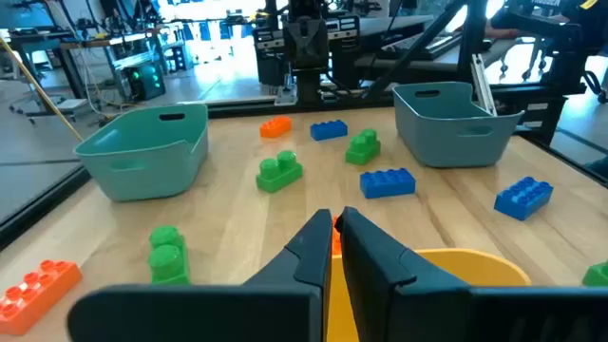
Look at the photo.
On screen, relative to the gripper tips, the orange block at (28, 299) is lower.
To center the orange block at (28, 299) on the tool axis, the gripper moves 0.244 m to the left and 0.132 m down.
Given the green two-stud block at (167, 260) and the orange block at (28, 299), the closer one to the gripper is the green two-stud block.
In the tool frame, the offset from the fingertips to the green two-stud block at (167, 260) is 0.133 m to the left, 0.108 m down and 0.130 m forward.
